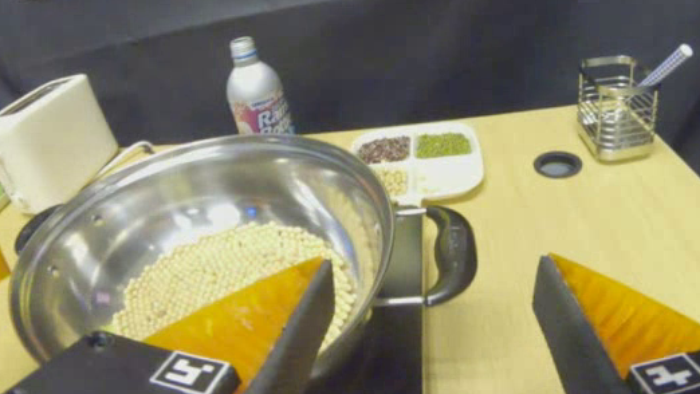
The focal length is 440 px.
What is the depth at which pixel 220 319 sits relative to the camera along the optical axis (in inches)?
4.67

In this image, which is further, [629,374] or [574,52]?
[574,52]

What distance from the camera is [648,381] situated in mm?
66

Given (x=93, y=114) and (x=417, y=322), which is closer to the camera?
(x=417, y=322)

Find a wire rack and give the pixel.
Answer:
(617, 106)

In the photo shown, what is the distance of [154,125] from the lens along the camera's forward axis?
0.81 meters

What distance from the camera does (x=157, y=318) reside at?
0.28m

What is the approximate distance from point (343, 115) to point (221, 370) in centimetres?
68.9

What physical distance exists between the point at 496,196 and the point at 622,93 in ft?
0.58

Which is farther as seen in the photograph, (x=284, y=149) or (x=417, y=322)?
(x=284, y=149)

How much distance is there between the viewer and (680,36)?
519 mm

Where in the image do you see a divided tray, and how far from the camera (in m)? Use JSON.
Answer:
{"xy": [428, 157], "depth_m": 0.489}

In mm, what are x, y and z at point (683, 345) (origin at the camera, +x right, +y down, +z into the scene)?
(77, 49, 78)

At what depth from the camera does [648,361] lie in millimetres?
77

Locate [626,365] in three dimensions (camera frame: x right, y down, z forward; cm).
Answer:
(5.9, 5.0, 7.8)

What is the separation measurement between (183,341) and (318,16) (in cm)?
64.4

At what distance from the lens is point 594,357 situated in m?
0.09

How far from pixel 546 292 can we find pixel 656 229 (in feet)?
0.87

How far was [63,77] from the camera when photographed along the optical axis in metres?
0.76
